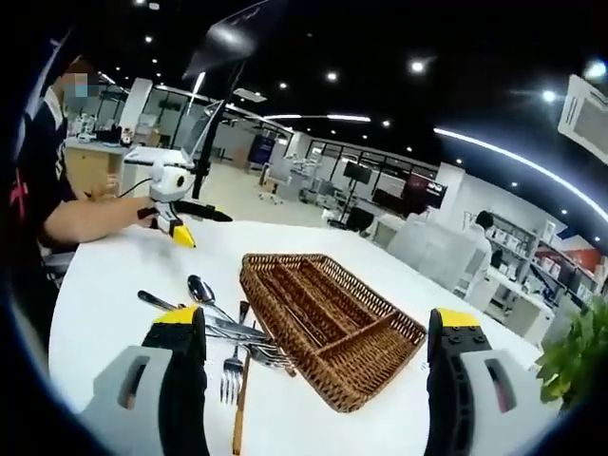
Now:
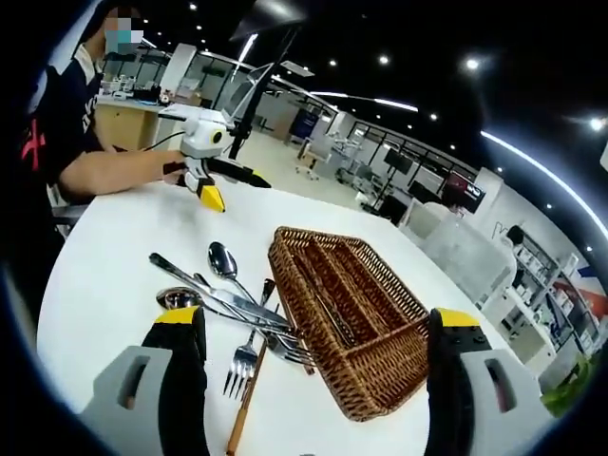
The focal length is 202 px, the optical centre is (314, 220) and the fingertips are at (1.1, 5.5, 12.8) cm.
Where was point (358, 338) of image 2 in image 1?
[331, 340]
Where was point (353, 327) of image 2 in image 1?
[325, 331]
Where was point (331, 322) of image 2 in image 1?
[303, 330]
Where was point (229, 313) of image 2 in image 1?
[213, 333]
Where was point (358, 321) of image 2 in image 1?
[328, 325]
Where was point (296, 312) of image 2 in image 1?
[271, 325]
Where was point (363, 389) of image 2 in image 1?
[342, 381]
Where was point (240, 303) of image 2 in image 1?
[222, 324]
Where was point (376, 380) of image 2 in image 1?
[356, 374]
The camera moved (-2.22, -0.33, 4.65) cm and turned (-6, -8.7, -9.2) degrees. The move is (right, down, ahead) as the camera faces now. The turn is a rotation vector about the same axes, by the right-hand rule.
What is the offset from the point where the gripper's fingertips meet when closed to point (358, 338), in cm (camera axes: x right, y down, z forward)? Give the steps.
Match in image 1: (331, 340)
Lens distortion: significant, but it mostly cancels in the depth
Without the rotation = (331, 340) rotated by (6, 8.7, 9.2) degrees = (343, 318)
Disparity in y = 318 - 338 = -20 px
Pixels from centre = 318 - 220 = 98 px
Depth = (focal length * move down - pixels from centre * move ahead) / disparity = (202 * (-0.33) - 98 * 4.65) / (-20) = (-66.66 - 455.7) / (-20) = -522.36 / (-20) = 26.1 cm
Right of the camera ~ 6.6 cm
Down from the camera ~ 17.8 cm
Offset = (right, down, depth) - fingertips = (6.6, 17.8, 26.1) - (1.1, 5.5, 12.8) = (5.5, 12.3, 13.3) cm
Between the fingers? no
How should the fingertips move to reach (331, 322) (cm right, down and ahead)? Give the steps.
Match in image 1: (303, 330)
Lens distortion: too large to triangulate
Depth ~ 28.8 cm
Right of the camera ~ 2.6 cm
Down from the camera ~ 16.1 cm
Offset = (right, down, depth) - fingertips = (2.6, 16.1, 28.8) - (1.1, 5.5, 12.8) = (1.5, 10.6, 16.0) cm
Between the fingers? no
